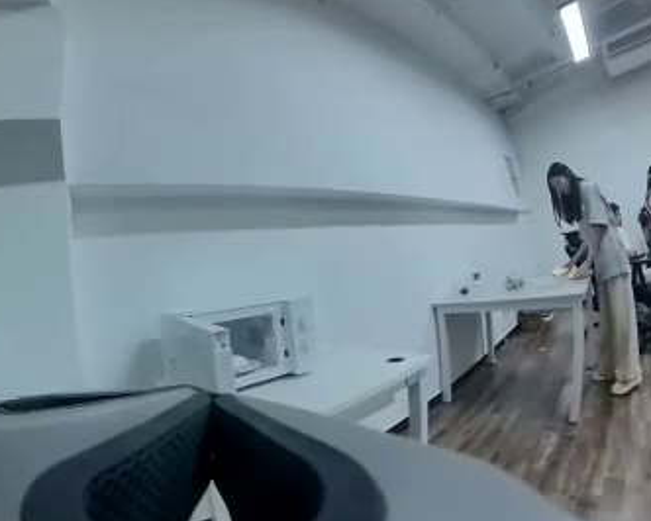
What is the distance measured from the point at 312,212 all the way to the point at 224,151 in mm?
612

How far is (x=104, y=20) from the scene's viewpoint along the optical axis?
2.582 feet

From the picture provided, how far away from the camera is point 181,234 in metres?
1.074

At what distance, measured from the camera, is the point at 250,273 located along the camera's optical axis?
1.265 m

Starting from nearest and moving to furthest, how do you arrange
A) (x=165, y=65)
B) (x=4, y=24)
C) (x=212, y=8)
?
(x=4, y=24) → (x=165, y=65) → (x=212, y=8)

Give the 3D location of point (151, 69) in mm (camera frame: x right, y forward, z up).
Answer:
(-641, 915, 789)

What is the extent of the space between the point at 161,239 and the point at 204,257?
0.194 m

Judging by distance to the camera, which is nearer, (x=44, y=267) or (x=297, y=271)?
(x=44, y=267)

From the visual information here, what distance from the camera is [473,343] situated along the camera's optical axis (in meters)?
2.708

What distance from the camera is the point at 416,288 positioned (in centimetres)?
214.2

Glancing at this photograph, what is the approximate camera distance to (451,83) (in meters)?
3.173

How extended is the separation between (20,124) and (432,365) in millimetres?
2603

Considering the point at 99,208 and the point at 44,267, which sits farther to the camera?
the point at 99,208

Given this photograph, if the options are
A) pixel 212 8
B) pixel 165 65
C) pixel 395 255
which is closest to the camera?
pixel 165 65

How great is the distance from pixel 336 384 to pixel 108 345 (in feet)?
2.565

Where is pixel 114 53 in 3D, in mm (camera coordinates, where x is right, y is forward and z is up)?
(-762, 810, 843)

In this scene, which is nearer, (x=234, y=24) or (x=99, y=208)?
(x=99, y=208)

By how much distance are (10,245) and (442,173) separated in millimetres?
2665

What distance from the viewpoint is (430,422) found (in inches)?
77.02

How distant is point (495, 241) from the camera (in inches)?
136.44

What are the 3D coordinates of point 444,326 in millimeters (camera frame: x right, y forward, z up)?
(888, 2257, -475)

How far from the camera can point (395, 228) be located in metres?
2.068

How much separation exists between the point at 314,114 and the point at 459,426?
206.8 cm
